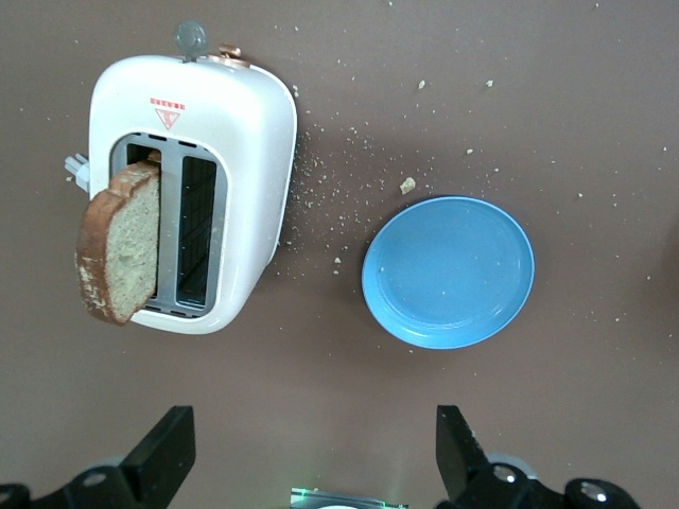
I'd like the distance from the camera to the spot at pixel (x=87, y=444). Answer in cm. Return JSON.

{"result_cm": 65.7}

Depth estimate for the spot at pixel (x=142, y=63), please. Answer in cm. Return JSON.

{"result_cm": 27.8}

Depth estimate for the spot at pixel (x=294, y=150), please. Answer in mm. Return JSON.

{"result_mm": 447}

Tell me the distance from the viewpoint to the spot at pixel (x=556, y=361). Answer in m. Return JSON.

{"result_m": 0.547}

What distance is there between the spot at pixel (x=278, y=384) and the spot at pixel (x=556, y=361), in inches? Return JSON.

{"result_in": 15.1}

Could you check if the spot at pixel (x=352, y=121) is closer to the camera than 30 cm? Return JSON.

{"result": false}

